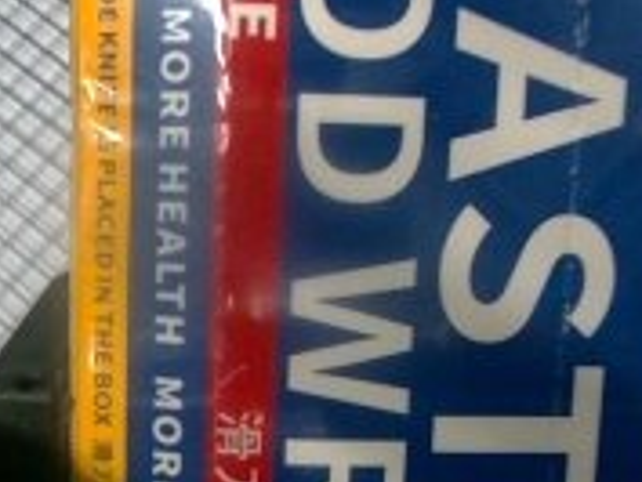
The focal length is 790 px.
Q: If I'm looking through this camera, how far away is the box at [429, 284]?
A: 6.3 cm
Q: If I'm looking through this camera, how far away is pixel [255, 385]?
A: 6.2 cm
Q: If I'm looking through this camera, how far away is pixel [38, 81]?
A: 34.3 cm
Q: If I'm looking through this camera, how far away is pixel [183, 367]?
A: 6.2 cm
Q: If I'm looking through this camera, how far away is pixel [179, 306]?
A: 6.2 cm
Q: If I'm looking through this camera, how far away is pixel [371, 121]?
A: 6.1 cm
